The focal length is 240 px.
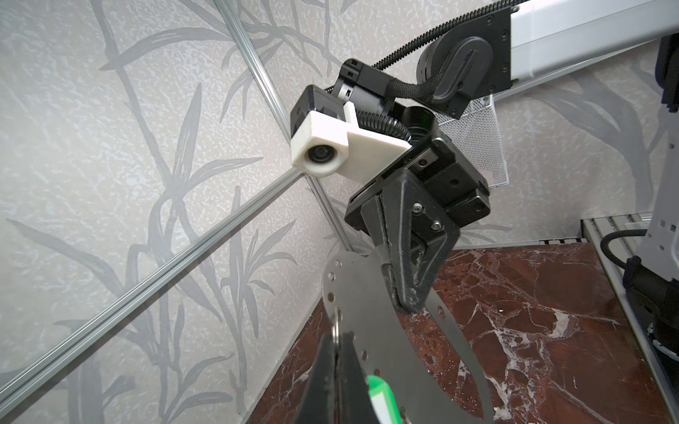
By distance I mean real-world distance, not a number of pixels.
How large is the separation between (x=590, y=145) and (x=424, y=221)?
618mm

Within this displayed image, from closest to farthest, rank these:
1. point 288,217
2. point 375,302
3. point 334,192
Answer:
point 375,302 → point 288,217 → point 334,192

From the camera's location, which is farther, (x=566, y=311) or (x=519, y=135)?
(x=519, y=135)

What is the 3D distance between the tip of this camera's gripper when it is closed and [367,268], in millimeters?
52

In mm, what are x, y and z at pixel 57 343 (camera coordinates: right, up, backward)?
(-472, -209, -400)

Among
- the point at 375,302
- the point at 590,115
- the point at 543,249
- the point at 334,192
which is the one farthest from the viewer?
the point at 334,192

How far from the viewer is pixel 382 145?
17.5cm

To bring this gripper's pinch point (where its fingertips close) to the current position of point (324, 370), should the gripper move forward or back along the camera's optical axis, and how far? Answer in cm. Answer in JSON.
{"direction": "back", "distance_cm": 2.1}

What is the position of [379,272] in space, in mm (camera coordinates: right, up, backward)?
(25, -34, -143)

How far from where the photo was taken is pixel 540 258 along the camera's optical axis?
1.864 feet

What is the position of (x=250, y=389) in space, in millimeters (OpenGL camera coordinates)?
(-235, -447, -639)

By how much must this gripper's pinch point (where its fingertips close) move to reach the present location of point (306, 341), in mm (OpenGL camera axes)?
(-93, -306, -605)

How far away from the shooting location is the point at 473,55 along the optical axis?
19.3 cm

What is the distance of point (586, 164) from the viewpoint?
0.541m

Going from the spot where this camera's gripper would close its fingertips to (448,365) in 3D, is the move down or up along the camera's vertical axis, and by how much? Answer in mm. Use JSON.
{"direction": "down", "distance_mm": 236}

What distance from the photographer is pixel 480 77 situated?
7.79 inches

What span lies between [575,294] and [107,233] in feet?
3.067

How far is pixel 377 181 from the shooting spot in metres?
0.196

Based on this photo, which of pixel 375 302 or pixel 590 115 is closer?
pixel 375 302

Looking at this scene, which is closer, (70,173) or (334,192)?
(70,173)

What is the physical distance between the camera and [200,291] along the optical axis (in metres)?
0.585

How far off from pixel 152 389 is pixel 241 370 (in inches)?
7.64

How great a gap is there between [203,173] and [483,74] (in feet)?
2.118

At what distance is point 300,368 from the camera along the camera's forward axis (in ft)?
2.061

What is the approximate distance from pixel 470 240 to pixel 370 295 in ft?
2.465

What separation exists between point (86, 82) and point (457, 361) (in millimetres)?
907

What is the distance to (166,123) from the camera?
579 millimetres
